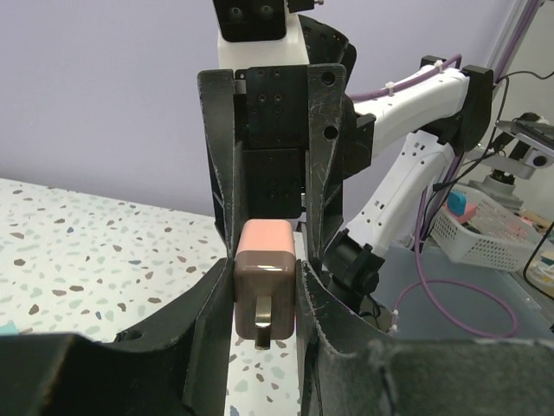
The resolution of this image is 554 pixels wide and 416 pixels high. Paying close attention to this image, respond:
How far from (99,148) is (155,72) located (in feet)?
0.723

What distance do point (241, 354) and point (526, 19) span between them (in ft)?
2.530

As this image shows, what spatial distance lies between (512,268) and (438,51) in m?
0.574

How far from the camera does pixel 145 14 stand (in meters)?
0.640

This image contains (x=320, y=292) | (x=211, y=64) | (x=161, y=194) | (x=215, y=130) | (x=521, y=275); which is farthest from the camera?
(x=521, y=275)

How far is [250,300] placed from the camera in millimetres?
137

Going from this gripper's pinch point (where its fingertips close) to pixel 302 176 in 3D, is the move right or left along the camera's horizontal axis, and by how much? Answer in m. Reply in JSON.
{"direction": "right", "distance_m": 0.021}

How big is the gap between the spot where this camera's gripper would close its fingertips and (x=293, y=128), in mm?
101

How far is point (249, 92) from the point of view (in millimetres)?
208

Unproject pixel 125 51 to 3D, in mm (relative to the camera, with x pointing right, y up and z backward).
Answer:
(-315, 318, -668)

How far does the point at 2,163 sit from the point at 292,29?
0.862 meters

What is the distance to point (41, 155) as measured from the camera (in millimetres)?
764

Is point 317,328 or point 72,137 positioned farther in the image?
point 72,137

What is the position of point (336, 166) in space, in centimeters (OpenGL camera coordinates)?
(3.3, 2.7, -20.6)

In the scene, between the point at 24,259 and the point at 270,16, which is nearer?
the point at 270,16

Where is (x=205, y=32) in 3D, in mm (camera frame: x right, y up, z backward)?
(-151, 348, -655)

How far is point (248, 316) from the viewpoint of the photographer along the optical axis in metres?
0.139

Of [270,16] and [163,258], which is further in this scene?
[163,258]

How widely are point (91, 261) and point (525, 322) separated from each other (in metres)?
0.858

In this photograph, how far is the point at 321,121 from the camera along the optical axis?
0.635 ft

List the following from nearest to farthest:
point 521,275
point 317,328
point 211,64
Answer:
point 317,328 < point 211,64 < point 521,275

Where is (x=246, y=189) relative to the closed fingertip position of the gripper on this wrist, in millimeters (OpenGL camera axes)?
(-14, 37, -55)

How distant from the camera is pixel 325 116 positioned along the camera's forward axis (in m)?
0.194

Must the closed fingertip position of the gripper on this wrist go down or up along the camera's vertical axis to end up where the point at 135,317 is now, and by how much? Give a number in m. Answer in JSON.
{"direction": "down", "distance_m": 0.134}

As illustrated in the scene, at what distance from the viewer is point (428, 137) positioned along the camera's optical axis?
0.493 metres

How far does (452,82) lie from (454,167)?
36.8 centimetres

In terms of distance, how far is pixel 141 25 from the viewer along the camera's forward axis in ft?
2.126
